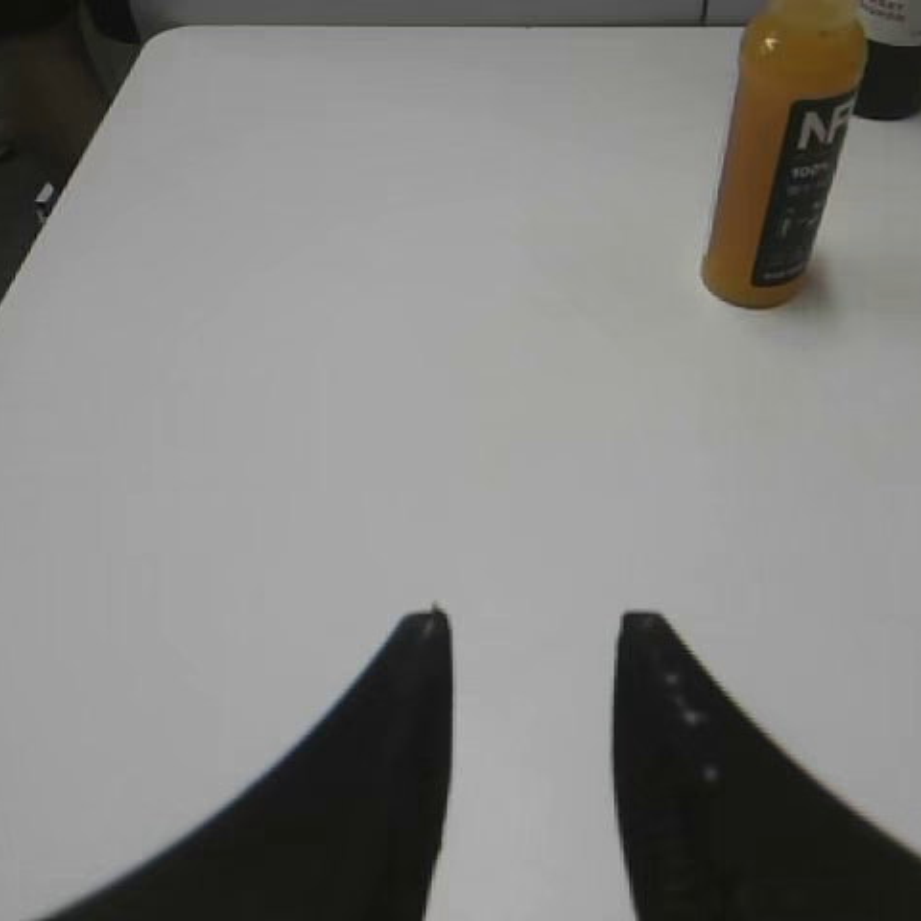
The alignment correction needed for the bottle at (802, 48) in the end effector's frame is 9.7 cm right and 8.3 cm up.
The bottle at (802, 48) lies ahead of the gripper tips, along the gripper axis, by 25.9 cm.
